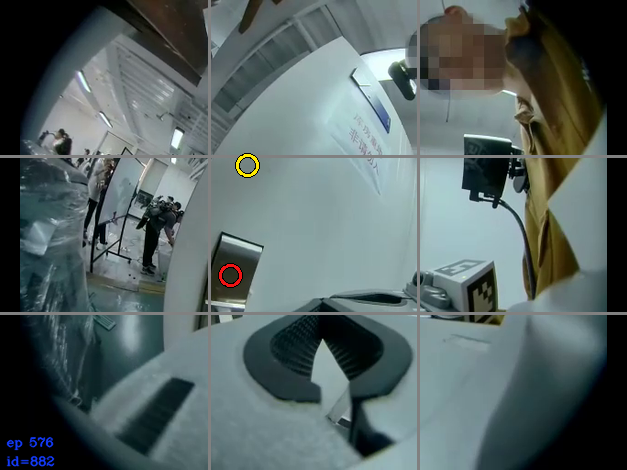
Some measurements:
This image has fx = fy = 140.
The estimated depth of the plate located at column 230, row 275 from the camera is 17.8 cm.
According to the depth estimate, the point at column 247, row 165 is 18.3 cm from the camera.
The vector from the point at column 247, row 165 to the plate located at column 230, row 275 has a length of 16.5 cm.
